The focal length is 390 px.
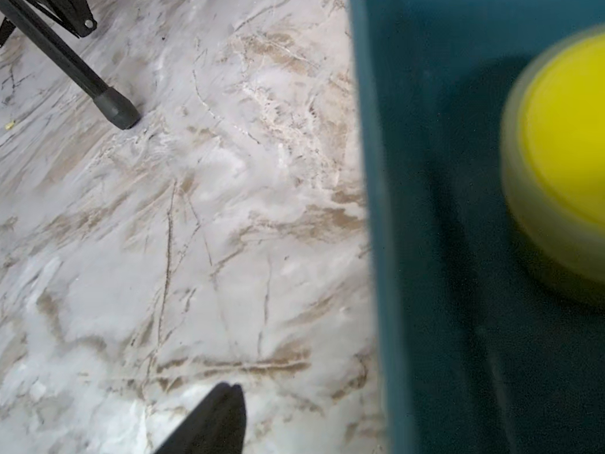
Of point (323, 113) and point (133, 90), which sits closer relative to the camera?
point (323, 113)

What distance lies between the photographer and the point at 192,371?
197 mm

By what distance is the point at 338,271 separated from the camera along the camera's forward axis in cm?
18.0

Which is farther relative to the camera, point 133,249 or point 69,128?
point 69,128

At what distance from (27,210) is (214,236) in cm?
17.1

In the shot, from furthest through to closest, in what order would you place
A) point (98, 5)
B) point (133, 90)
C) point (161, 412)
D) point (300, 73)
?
point (98, 5), point (133, 90), point (300, 73), point (161, 412)

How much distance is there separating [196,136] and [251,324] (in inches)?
5.03

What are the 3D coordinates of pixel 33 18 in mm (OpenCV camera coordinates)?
(-160, -119, 254)

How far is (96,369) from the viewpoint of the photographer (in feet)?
0.734

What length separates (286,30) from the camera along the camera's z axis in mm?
265

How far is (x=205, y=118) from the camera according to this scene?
10.45 inches

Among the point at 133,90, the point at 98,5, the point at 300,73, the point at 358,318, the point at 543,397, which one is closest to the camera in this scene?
the point at 543,397

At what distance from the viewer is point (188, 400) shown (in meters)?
0.191

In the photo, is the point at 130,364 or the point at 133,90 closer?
the point at 130,364

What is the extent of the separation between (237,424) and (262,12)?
267 mm

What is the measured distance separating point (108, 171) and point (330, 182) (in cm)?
17.0

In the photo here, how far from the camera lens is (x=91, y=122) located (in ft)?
1.060

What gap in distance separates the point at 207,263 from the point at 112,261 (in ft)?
0.225

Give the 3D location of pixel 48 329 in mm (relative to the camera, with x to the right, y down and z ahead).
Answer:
(-137, 51, 251)

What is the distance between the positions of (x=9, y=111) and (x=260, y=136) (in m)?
0.289

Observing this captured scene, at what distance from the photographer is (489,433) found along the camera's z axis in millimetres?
102

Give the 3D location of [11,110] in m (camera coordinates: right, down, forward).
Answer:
(-0.258, -0.101, 0.392)

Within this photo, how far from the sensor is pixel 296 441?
6.39 inches
